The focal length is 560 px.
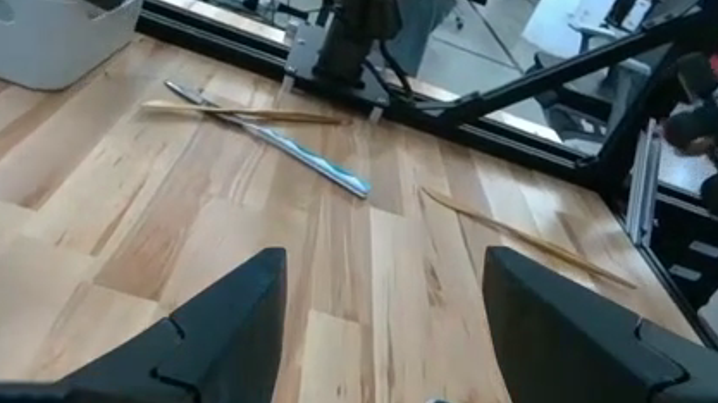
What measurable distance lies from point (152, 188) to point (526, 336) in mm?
358

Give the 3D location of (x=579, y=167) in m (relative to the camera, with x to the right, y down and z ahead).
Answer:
(0.279, -0.043, 0.714)

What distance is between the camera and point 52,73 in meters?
0.440

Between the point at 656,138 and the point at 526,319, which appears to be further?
the point at 656,138

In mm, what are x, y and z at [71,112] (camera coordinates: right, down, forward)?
(-232, -71, 437)

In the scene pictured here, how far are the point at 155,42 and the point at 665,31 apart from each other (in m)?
0.564

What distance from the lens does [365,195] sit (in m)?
0.498

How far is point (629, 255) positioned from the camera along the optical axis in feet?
1.982

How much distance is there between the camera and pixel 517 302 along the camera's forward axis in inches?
3.57

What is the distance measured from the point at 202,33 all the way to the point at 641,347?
2.096 feet

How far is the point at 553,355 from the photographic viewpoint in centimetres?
8.1

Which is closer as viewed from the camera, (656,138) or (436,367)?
(436,367)

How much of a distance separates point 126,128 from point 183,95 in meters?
0.092

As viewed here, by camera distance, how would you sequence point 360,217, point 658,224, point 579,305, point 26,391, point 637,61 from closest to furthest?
point 26,391 < point 579,305 < point 360,217 < point 637,61 < point 658,224

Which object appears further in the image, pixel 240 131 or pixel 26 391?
pixel 240 131

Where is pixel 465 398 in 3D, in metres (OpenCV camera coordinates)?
(0.065, 0.120, 0.347)

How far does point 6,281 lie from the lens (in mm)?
290

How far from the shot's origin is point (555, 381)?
0.264ft

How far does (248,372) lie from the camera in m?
0.076

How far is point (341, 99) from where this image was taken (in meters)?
0.646

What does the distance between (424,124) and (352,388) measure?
1.361ft

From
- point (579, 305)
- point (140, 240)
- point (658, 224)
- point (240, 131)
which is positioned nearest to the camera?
point (579, 305)

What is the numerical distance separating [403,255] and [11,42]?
35.1 cm
